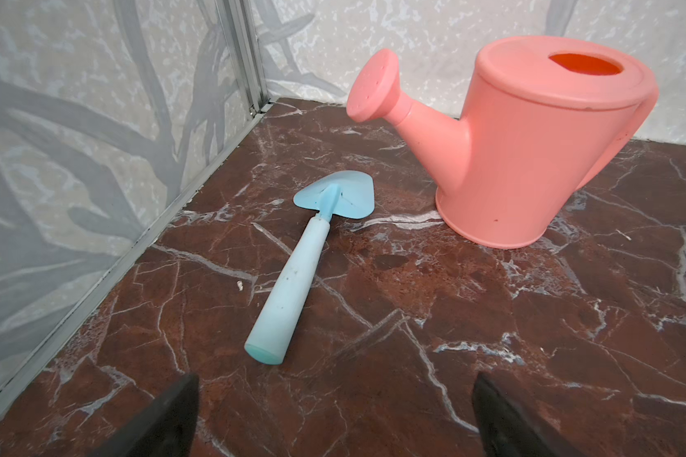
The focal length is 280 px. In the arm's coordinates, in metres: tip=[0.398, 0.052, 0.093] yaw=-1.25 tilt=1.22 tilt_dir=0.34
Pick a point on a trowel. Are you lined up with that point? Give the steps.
Trowel: at (340, 195)
Spot straight below the gripper: (339, 439)
Offset right in the image ≈ 0.006 m
Offset up in the image ≈ 0.159 m
Image right, in the arm's axes = (cos(yaw), sin(yaw)) = (cos(-1.25), sin(-1.25)) = (0.315, -0.949)
Image up, in the arm's axes = (-sin(yaw), cos(yaw)) = (0.949, 0.315)
Move = offset right × image right + offset up × image up = 0.006 × (0.315, -0.949) + 0.159 × (0.949, 0.315) = (0.153, 0.044) m
New position = tip + move = (0.398, 0.052) + (0.153, 0.044) = (0.551, 0.096) m
Length of the move = √(0.153² + 0.044²) = 0.159 m
Lined up (within 0.02 m)? 0.159 ≥ 0.02, so no
